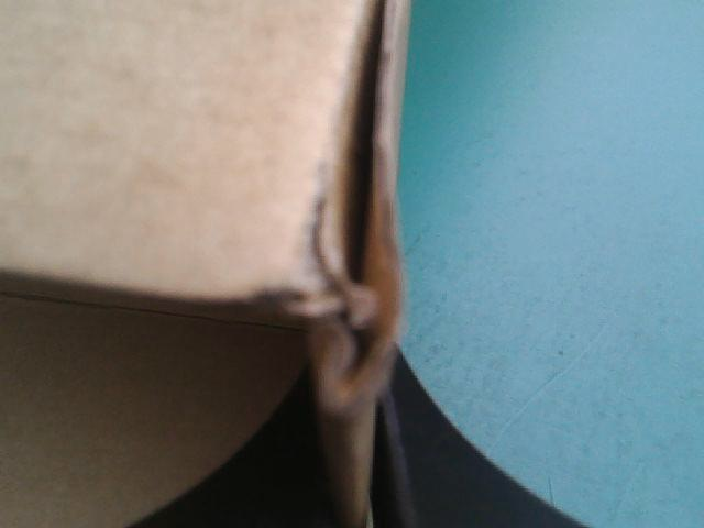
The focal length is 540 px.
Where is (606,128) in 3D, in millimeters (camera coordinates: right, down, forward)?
(135, -58, 289)

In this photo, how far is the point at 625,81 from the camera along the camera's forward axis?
0.305m

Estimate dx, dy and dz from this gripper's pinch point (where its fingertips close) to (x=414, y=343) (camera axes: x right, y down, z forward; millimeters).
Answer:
(26, 14, 114)

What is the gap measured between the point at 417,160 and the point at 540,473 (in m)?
0.156

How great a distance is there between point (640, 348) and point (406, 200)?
0.122 metres

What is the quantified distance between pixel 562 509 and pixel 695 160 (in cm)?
18.5

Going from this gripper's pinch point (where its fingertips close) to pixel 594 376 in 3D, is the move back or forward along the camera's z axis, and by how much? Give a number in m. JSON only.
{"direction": "forward", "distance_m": 0.103}

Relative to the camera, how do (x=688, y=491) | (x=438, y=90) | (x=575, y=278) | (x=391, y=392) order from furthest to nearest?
(x=438, y=90) → (x=575, y=278) → (x=688, y=491) → (x=391, y=392)

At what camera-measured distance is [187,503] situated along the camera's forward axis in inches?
2.50

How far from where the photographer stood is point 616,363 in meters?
0.228

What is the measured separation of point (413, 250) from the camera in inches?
10.19

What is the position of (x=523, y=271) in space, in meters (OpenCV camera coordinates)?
(0.079, 0.015, 0.251)

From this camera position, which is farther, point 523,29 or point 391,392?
point 523,29

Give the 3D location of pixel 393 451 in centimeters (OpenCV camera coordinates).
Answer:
(0.6, 3.0, 7.8)

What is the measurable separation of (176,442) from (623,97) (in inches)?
11.02

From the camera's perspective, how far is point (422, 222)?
0.874ft

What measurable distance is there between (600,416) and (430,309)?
0.078m

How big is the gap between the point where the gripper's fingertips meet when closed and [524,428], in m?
0.124

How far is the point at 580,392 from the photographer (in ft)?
0.732

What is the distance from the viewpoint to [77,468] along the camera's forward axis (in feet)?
0.657

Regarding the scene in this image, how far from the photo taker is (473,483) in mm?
69

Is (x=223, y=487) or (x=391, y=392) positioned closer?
(x=223, y=487)

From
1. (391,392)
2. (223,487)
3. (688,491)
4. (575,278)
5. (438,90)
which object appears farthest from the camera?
(438,90)

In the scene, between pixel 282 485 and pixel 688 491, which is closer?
pixel 282 485

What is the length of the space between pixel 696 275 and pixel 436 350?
123 mm

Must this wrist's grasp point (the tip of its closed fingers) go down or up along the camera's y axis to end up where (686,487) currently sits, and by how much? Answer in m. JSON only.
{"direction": "down", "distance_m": 0.061}

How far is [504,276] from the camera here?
250 mm
